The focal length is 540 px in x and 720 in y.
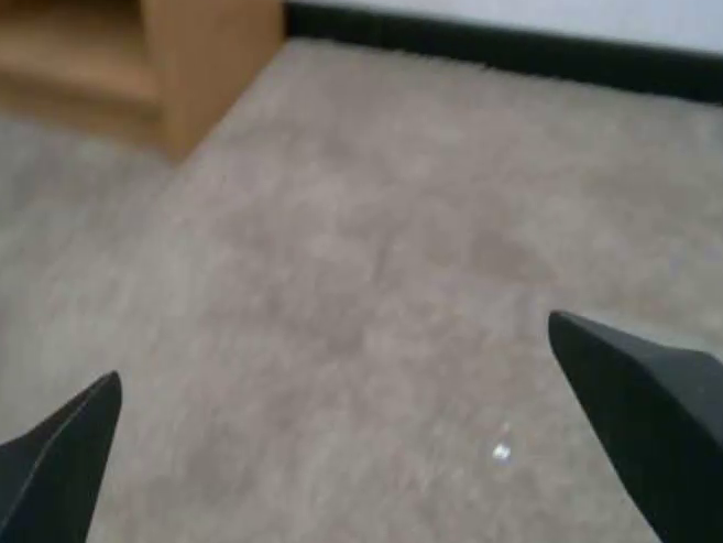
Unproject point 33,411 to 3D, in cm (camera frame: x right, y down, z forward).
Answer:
(-25.9, 8.3, 39.8)

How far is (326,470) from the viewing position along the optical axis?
380 mm

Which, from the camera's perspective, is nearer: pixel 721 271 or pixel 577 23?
pixel 721 271

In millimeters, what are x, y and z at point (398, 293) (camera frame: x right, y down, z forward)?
(32, 14, 491)

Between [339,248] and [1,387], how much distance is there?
0.310m

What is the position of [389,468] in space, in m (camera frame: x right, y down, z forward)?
(0.018, 0.103, 0.383)

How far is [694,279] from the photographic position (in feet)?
1.681

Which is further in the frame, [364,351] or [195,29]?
[195,29]

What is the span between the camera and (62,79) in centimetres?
62.2

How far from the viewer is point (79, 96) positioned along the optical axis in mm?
632

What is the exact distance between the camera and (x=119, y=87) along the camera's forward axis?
60.1cm

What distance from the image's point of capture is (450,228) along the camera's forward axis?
1.805 feet

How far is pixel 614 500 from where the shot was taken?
375mm

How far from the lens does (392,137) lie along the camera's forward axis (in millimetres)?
656

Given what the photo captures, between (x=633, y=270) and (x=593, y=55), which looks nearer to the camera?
(x=633, y=270)

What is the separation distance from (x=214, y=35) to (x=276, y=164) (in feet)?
0.501

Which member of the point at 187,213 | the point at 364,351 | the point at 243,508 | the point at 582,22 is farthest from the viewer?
the point at 582,22

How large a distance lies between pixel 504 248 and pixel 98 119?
492mm

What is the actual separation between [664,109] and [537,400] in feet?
1.397

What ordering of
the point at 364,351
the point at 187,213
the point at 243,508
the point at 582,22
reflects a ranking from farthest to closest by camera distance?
the point at 582,22 > the point at 187,213 > the point at 364,351 > the point at 243,508

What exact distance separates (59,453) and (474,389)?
364 mm

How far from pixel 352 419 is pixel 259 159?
1.011 feet

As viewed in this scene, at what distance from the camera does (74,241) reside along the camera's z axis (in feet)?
1.728
